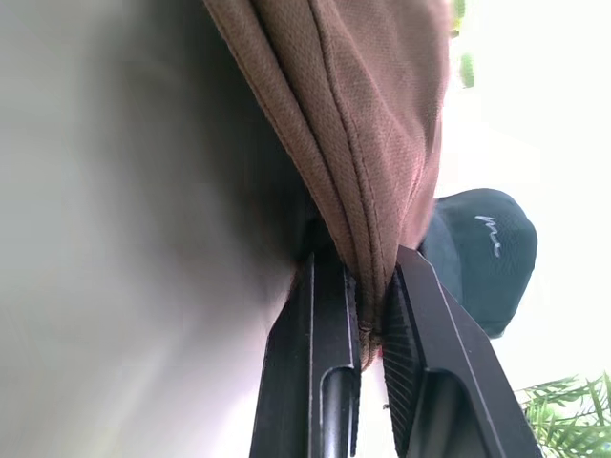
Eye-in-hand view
<question>Please tell me whether pixel x=414, y=15 or pixel x=356, y=135 is farther from the camera.</question>
<answer>Pixel x=414, y=15.</answer>
<question>What's the range from the camera to the cap seen at x=364, y=123? (in cm)</question>
<answer>6.7 cm.</answer>
<question>How far into the scene is pixel x=347, y=82, counting from the camera? (in cm)</question>
<answer>6.5 cm.</answer>
<question>I need the actual distance from pixel x=469, y=344 to the cap seen at x=364, y=123, not the on-screen one. (in cm)</question>
<answer>4.2 cm.</answer>
<question>Estimate, in the real 3D scene, the distance from pixel x=356, y=135 to pixel x=414, y=15. (in cm)</question>
<answer>6.5 cm.</answer>
<question>At what distance from the camera does pixel x=314, y=271 appear? (in cm)</question>
<answer>7.0 cm.</answer>
